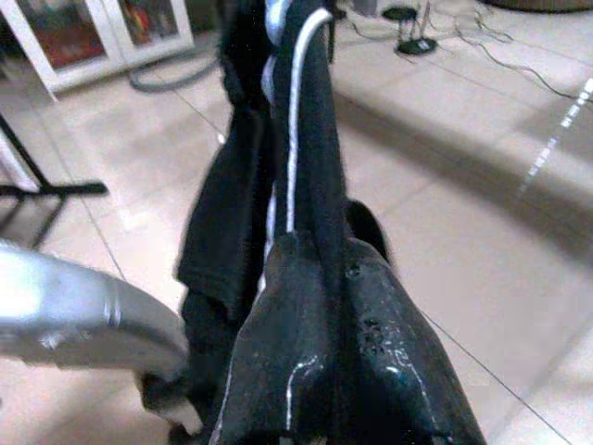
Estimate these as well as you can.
Operator: In this picture, how far from the camera is pixel (530, 241)? Roughly is fine.
Robot: It's 1005 millimetres away.
Operator: Range to pixel (165, 367)? Roughly is fine.
Robot: The camera is 472 millimetres from pixel (165, 367).
Operator: Is the distance from the camera to pixel (561, 239) greater than the distance to pixel (526, 374)?
Robot: yes
